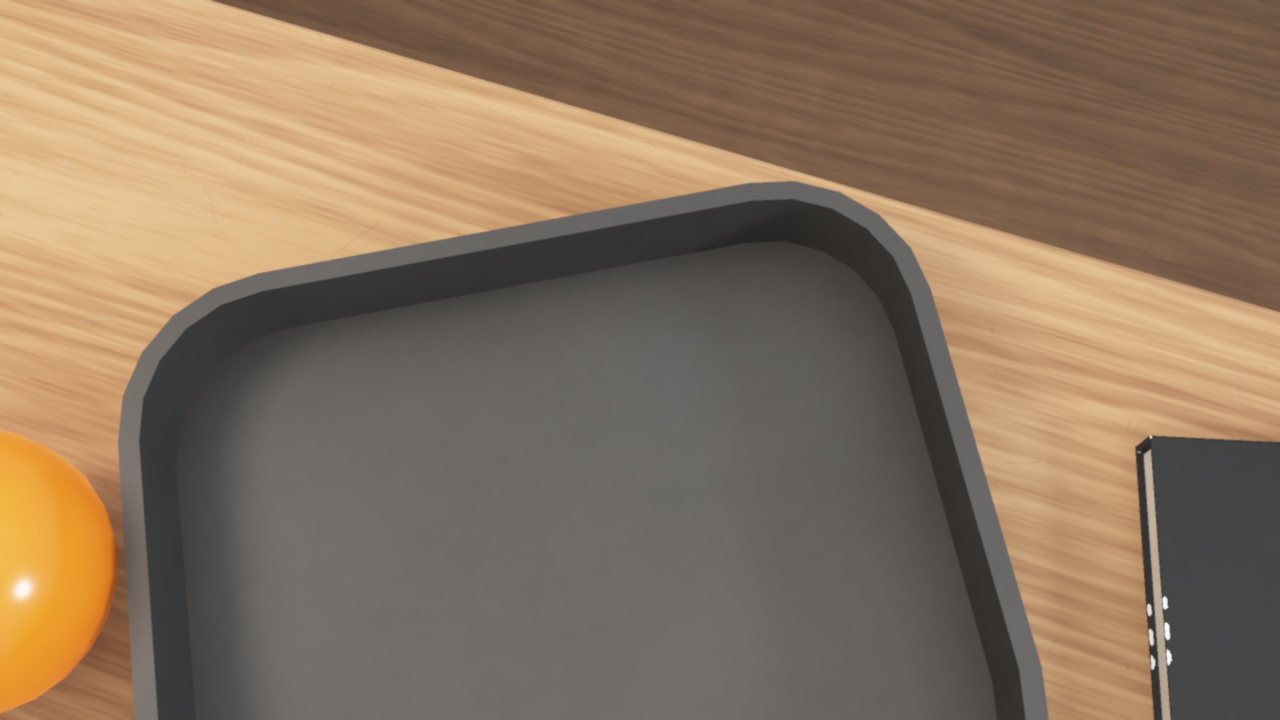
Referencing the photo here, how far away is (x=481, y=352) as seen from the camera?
1.306 ft

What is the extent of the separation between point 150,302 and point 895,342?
23.1cm

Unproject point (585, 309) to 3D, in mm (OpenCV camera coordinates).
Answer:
(-17, -16, 402)

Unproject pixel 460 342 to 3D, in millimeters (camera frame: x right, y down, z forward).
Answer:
(-55, -5, 399)

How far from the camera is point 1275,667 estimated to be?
35.2 centimetres

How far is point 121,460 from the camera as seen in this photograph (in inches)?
14.09

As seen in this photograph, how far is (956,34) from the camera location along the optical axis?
4.846 feet

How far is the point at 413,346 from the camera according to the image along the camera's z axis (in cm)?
39.9

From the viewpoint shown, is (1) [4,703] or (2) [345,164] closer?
(1) [4,703]

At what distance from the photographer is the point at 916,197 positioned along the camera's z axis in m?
1.41

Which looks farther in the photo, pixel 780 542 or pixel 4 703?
pixel 780 542

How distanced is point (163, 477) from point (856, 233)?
8.36 inches

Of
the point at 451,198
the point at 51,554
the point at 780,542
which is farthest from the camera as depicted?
the point at 451,198

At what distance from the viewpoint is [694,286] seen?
0.40 metres

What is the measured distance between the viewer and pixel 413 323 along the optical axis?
402 millimetres

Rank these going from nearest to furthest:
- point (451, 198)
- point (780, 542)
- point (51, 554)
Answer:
point (51, 554), point (780, 542), point (451, 198)

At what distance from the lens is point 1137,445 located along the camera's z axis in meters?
0.39

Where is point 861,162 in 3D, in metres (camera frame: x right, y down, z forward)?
(0.241, -0.215, 1.425)

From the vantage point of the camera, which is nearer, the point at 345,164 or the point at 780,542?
the point at 780,542

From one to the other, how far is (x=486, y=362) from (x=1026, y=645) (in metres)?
0.17

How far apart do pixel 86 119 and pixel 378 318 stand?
12.5 cm

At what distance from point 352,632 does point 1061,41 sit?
1308 mm

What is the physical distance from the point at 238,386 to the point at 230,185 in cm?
7.0
